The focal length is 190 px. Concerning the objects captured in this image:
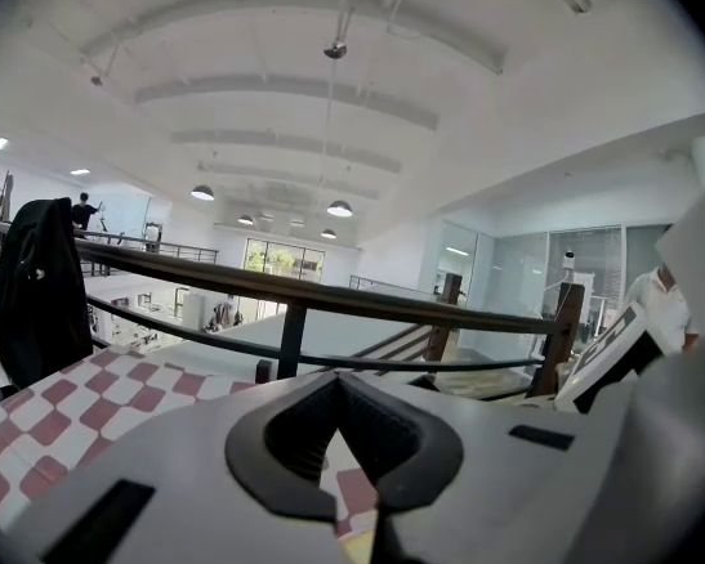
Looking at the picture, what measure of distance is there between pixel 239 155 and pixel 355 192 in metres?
3.328

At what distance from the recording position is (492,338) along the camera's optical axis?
330.0 cm

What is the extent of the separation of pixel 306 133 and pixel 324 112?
0.779 m

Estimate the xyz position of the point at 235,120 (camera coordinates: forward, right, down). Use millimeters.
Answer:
(2850, -2329, -3330)

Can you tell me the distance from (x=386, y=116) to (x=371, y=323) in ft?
10.632

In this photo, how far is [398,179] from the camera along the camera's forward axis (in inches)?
174.17

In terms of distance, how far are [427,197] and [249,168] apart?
4.757 m

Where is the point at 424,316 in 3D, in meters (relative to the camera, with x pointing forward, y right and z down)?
(0.605, 0.232, 0.109)

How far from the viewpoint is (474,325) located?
2.181ft

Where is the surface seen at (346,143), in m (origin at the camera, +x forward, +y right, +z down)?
(3.516, -0.093, -2.870)

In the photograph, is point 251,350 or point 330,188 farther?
point 330,188

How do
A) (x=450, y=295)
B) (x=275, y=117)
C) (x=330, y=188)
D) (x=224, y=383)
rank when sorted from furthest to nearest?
(x=330, y=188) > (x=275, y=117) > (x=450, y=295) > (x=224, y=383)

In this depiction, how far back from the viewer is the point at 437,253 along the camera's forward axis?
10.979 feet

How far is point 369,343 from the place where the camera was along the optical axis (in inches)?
80.00

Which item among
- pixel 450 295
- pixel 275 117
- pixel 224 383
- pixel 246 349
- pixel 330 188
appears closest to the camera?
pixel 224 383

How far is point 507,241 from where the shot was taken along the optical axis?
337.2 centimetres

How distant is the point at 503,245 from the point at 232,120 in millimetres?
6092

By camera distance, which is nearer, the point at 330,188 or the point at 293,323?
the point at 293,323

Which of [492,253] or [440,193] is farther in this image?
[492,253]

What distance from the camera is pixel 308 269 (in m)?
6.473

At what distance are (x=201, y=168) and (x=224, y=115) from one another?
96.61 inches

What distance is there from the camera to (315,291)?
0.535m

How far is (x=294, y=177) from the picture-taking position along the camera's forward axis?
488.8 centimetres
